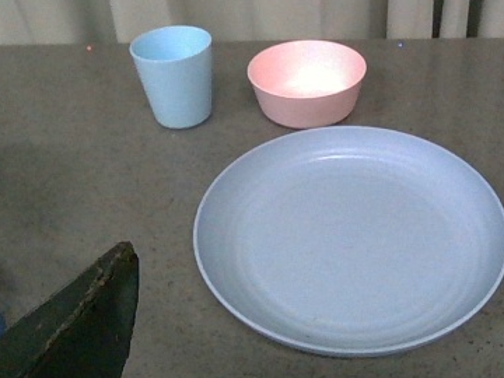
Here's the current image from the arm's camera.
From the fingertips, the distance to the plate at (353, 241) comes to 31.5cm.
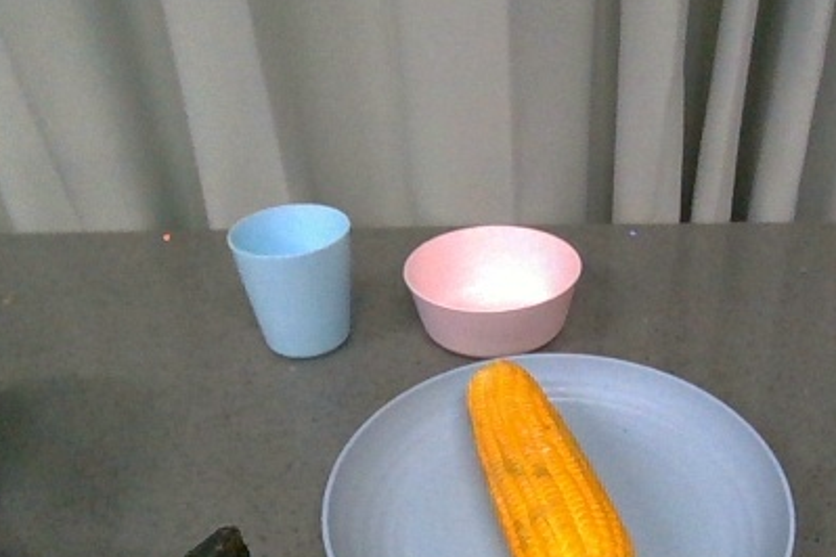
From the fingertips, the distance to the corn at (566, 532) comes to 26.1cm.
